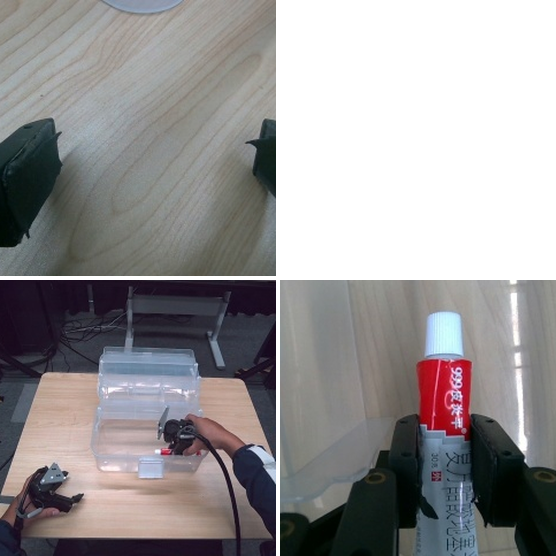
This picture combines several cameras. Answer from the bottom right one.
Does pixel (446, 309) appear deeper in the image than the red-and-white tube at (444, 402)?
yes

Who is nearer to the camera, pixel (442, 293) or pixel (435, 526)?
pixel (435, 526)

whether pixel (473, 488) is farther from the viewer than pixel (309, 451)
no

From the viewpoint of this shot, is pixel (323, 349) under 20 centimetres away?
yes

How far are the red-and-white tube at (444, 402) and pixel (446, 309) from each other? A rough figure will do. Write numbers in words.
seven centimetres

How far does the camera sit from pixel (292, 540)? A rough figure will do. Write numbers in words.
five centimetres

